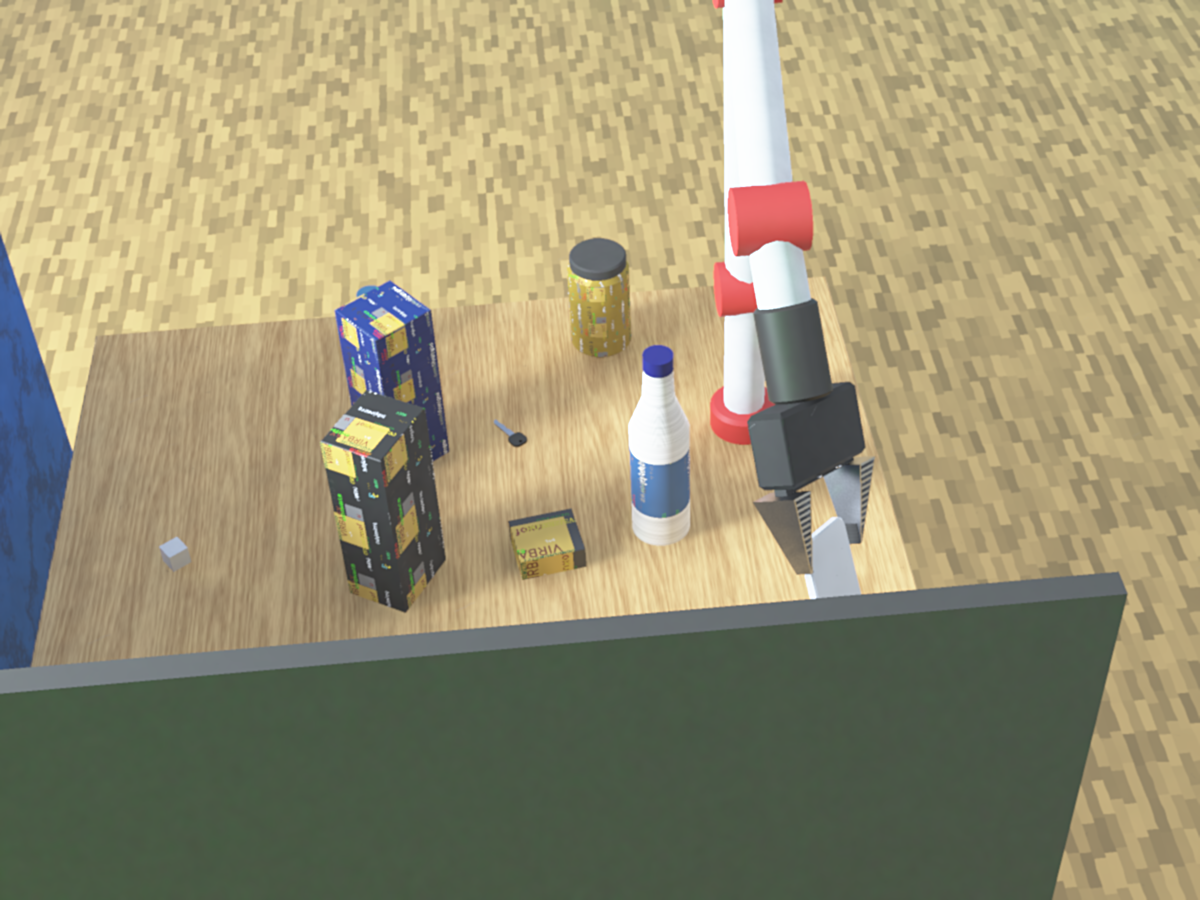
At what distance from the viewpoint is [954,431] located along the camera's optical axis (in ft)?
10.20

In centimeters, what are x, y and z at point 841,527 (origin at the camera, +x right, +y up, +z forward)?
(20.3, -6.5, 148.3)

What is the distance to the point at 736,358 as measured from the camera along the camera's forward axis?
1.86m

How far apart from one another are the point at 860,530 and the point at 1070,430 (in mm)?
1715

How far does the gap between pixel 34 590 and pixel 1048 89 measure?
2.68 m

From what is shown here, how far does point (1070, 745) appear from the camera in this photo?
1.26 m

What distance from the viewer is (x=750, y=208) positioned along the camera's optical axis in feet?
4.59

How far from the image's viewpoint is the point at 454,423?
1966 millimetres

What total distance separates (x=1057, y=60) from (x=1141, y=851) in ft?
6.98

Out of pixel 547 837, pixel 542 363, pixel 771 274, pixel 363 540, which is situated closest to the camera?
pixel 547 837

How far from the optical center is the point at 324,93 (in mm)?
4013

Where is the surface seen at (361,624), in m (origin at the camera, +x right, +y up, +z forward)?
(-0.237, -0.174, 1.752)

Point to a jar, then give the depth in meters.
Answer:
[599, 297], 1.973 meters

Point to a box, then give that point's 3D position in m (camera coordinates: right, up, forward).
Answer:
(385, 499), at (-0.201, -0.046, 1.652)

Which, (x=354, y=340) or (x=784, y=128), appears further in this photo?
(x=354, y=340)

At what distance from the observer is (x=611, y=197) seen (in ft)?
12.04

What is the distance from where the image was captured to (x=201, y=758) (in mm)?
1189

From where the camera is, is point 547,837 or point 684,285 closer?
point 547,837

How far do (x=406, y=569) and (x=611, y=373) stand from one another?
0.41 m
